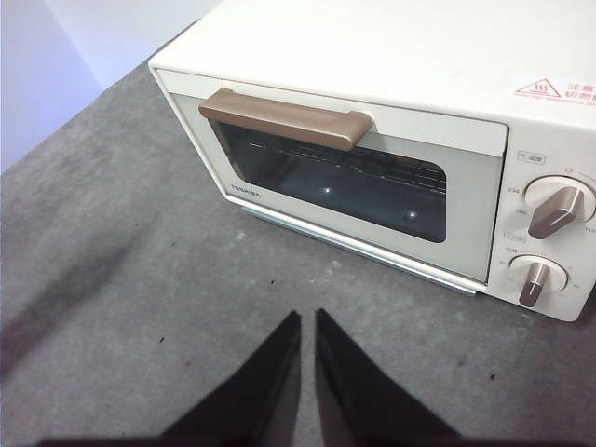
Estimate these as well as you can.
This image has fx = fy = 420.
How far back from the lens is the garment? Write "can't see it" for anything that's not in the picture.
can't see it
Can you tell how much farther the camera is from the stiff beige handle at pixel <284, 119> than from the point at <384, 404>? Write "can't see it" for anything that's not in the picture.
20.3 cm
